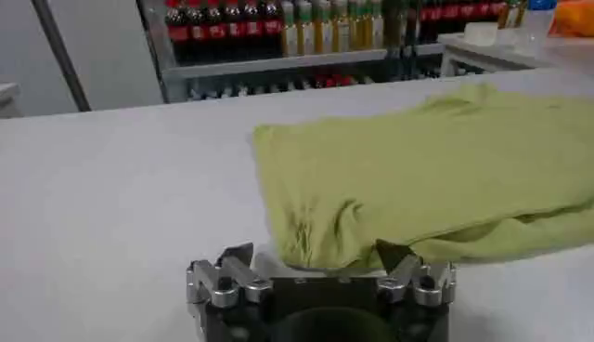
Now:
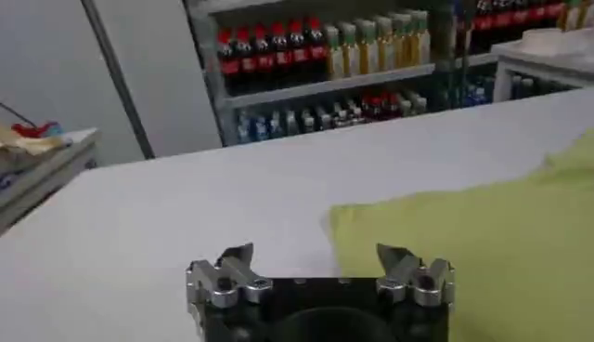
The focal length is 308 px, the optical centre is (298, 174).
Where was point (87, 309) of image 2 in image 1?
out of view
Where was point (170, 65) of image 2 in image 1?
[116, 29]
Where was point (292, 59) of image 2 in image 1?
[245, 32]
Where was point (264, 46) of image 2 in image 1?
[216, 14]
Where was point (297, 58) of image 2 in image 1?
[250, 30]
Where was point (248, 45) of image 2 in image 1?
[198, 12]
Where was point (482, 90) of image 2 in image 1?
hidden
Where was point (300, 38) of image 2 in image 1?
[254, 10]
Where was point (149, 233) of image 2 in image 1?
[43, 181]
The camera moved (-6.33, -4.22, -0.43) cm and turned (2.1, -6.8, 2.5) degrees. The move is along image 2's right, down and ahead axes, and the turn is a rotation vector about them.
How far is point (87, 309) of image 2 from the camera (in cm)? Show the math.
Match in image 1: out of view, so can't triangulate
Estimated depth: about 30.0 cm
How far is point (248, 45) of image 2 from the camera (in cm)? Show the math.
Match in image 1: (198, 12)
Lens distortion: small
With the camera's turn undone = (198, 12) rotated by (-2.1, 6.8, -2.5) degrees = (232, 34)
Parallax in x = 232 - 248 = -16 px
Pixels from centre = 232 - 298 = -66 px
Depth = (focal length * move right - pixels from centre * move ahead) / parallax = (308 * (-6.33) - (-66) * (-0.43)) / (-16) = (-1949.64 - 28.38) / (-16) = -1978.02 / (-16) = 123.6 cm
